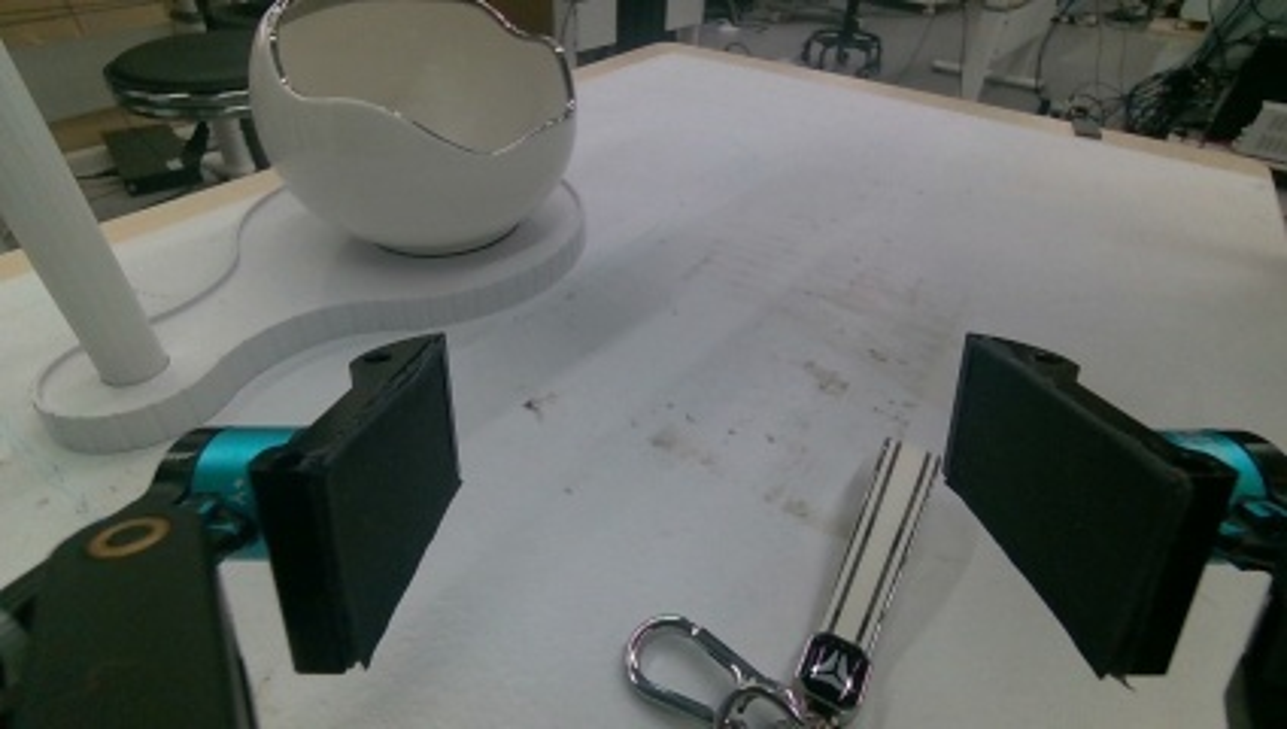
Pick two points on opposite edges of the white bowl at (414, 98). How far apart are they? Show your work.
True span ≈ 12.2 cm
Edge pixels: (259, 127), (572, 127)
Span in pixels = 572 − 259 = 313 px
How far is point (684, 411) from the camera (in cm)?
24.6
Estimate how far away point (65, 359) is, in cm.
23.5
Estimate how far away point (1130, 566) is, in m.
0.07
